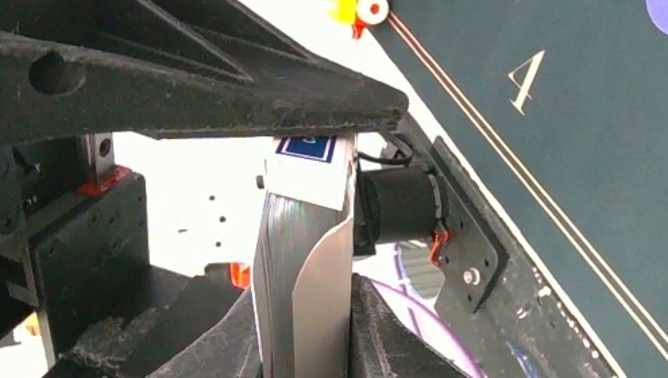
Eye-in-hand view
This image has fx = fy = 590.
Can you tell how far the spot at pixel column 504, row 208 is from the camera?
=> It's 0.424 metres away.
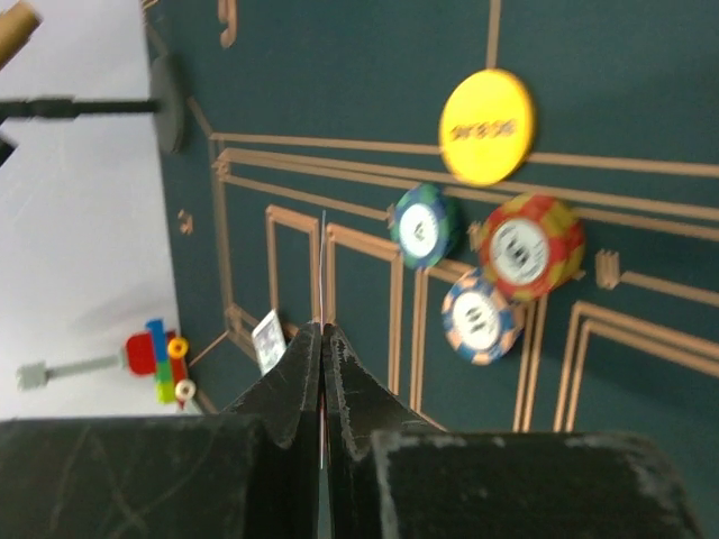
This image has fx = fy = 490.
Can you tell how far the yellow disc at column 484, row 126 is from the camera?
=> It's 0.215 metres away.
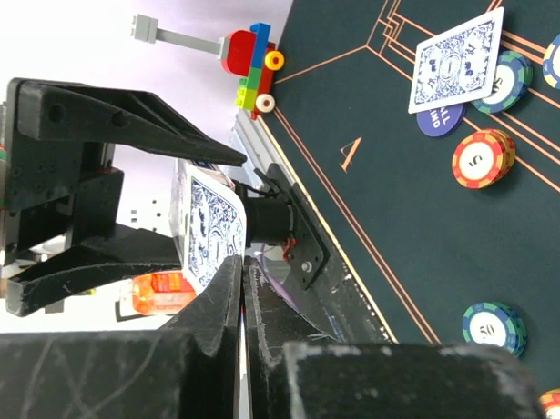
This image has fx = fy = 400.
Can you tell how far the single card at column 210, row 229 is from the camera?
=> It's 0.178 metres away.
